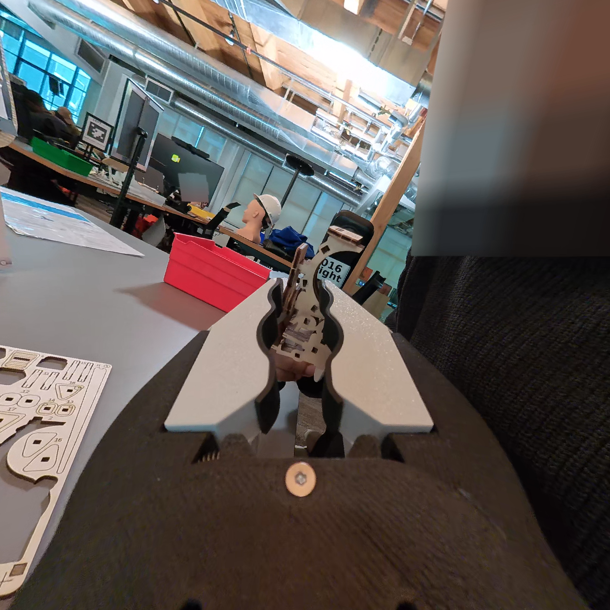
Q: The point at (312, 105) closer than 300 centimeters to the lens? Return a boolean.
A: False
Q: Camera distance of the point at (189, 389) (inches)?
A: The camera is 2.8 inches from the point at (189, 389).
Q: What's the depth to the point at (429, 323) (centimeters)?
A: 26.3 centimeters from the camera.
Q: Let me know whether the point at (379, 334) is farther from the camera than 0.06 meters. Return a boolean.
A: True
